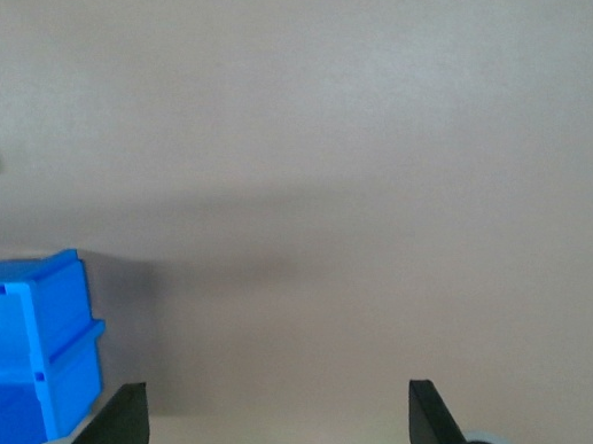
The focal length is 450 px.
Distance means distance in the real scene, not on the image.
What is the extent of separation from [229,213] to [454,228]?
318mm

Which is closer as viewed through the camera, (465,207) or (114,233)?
(465,207)

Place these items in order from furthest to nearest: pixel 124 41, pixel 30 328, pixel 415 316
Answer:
pixel 415 316, pixel 124 41, pixel 30 328

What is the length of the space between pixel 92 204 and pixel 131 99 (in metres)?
0.166

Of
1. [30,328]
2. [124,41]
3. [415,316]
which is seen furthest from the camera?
[415,316]

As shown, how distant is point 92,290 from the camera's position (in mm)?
689

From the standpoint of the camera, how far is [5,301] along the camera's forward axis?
0.702 metres

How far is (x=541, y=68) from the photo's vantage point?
1.827 ft

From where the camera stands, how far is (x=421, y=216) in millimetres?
615

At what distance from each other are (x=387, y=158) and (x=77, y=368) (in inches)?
21.01

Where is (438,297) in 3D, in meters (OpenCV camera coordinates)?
(0.208, 0.111, 0.640)

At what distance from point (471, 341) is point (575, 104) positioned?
1.167ft

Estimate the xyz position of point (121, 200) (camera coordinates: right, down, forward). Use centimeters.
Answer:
(-25.5, -3.1, 65.1)

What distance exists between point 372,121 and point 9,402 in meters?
0.693

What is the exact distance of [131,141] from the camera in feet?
2.064

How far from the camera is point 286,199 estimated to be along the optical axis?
62.8 cm

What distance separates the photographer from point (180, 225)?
0.651 m

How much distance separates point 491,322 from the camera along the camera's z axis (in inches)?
25.27

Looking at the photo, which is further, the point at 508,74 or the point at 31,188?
the point at 31,188

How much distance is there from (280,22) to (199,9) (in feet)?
0.353

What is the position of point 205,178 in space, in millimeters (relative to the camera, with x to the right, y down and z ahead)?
(-127, -61, 631)

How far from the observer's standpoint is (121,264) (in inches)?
26.54

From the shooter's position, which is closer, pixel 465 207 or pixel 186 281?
pixel 465 207
